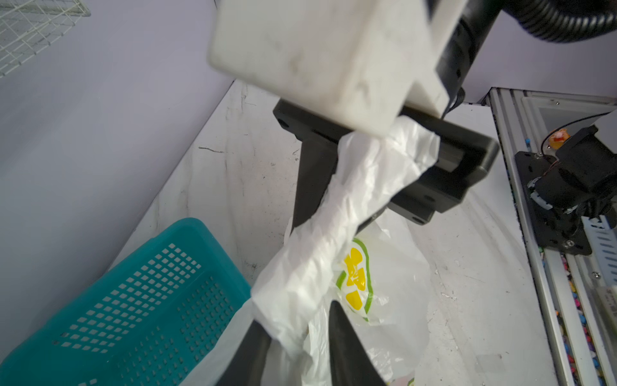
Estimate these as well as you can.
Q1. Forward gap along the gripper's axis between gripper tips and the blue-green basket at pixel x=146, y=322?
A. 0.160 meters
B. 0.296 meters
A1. A

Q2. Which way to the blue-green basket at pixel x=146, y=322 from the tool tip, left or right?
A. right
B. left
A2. B

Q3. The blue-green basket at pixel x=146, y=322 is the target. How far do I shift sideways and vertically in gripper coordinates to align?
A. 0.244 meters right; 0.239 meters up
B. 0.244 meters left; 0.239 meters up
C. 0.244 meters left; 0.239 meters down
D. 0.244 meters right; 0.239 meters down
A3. C

